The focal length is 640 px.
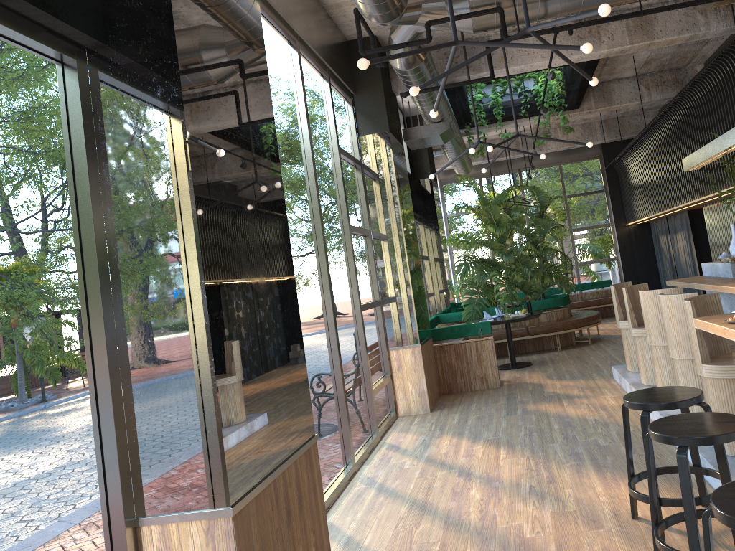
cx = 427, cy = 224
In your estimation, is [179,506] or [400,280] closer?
[179,506]

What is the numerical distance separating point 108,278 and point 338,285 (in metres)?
3.47

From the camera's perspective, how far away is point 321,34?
20.8 feet

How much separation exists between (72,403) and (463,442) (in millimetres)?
4056

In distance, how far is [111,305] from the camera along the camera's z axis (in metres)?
2.46

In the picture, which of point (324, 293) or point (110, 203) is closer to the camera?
point (110, 203)

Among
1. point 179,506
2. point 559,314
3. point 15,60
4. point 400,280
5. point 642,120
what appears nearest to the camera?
point 15,60

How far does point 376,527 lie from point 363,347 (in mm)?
2401

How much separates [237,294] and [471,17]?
335cm

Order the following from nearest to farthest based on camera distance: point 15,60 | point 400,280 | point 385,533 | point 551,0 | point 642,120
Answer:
point 15,60
point 385,533
point 551,0
point 400,280
point 642,120

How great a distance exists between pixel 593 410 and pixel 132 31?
17.3 feet

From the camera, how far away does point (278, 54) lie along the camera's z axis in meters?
5.19

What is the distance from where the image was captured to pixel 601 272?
15070mm

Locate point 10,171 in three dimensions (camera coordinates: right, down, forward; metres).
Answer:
(-1.40, -0.18, 2.13)

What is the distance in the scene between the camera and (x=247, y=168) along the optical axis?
302 cm

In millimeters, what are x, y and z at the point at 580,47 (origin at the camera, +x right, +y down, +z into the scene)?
(850, -991, 3568)

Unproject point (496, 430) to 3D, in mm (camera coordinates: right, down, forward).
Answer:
(644, 1936, 5999)

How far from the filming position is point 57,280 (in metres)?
2.27

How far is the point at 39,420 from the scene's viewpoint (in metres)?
2.09

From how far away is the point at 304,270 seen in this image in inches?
197

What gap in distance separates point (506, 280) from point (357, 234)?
17.7 feet

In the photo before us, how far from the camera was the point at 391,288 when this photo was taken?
7349 millimetres
